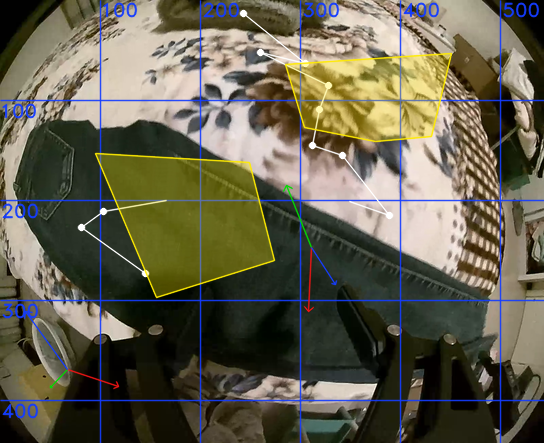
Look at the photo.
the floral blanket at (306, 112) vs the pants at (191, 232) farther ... The floral blanket
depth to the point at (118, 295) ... 16.9 cm
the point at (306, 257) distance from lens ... 19.4 cm
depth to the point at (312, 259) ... 19.5 cm
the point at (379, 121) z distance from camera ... 22.2 cm
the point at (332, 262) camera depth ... 19.7 cm
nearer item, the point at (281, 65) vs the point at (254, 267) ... The point at (254, 267)
